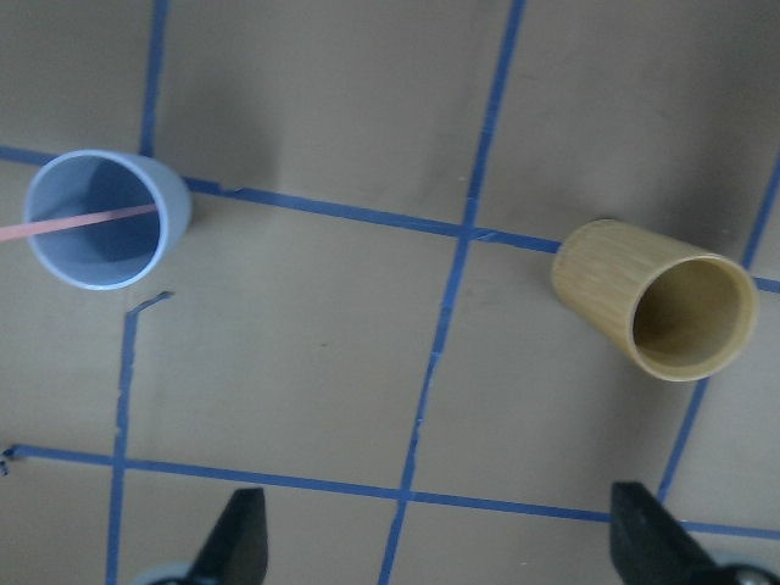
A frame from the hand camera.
Whether the cup at (x=670, y=301) is to the gripper's right. Yes or no?

Yes

Along the approach axis only, how far from the fingertips to the cup at (x=670, y=301)? Answer in a sentence.

Along the gripper's pointing direction, the cup at (x=670, y=301) lies ahead of the fingertips by 26.0 centimeters.

Looking through the gripper camera, what's the vertical distance between the gripper's aim line and the cup at (x=670, y=301)? Answer in a sentence.

Aligning the fingers with the cup at (x=670, y=301), as seen in the wrist camera, takes a vertical move of 2.8 centimeters up.

